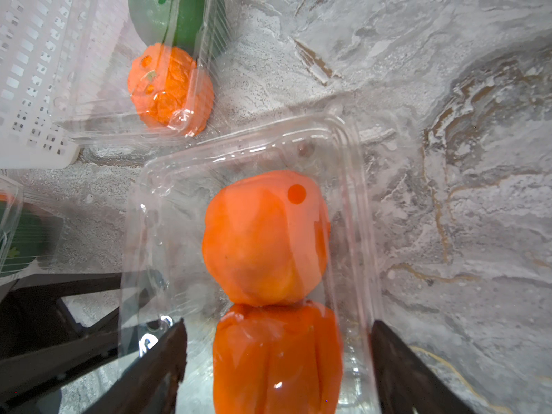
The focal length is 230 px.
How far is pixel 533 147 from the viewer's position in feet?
0.447

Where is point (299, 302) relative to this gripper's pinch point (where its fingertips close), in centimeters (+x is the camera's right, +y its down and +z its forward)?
(1.3, -0.2, 2.8)

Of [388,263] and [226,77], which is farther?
[226,77]

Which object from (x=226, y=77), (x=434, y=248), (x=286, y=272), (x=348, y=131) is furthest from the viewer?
(x=226, y=77)

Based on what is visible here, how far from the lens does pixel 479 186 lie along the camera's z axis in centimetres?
14.2

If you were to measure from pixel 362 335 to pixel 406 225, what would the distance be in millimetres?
72

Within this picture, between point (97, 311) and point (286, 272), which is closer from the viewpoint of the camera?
point (286, 272)

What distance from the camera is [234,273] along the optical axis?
0.124 m

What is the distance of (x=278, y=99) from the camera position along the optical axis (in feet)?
0.638

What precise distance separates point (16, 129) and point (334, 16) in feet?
0.952

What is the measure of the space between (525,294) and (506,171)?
0.213 feet

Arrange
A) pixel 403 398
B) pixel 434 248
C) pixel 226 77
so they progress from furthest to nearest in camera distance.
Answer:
pixel 226 77 → pixel 434 248 → pixel 403 398

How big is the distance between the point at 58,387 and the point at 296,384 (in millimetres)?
100

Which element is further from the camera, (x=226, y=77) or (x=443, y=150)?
(x=226, y=77)

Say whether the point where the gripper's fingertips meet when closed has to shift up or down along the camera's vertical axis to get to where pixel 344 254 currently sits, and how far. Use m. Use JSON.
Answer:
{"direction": "up", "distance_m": 0.019}

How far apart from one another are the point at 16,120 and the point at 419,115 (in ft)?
1.075

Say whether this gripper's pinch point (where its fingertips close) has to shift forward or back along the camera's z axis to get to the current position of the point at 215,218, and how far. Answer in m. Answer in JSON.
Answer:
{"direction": "forward", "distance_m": 0.037}

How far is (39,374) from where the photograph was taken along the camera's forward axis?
0.297 feet

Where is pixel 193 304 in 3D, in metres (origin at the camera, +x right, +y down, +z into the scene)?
(-0.068, 0.076, 0.194)

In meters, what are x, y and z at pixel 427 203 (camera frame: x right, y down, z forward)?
(0.097, -0.002, 0.150)

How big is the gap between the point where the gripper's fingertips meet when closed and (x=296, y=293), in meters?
0.028

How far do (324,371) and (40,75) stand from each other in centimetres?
31.1

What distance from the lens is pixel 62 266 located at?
0.252 metres

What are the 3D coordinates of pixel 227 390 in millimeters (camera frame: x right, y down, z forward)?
(-22, 79, 109)

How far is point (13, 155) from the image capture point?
209 mm

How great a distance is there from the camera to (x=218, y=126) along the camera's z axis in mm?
210

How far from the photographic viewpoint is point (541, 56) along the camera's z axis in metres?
0.141
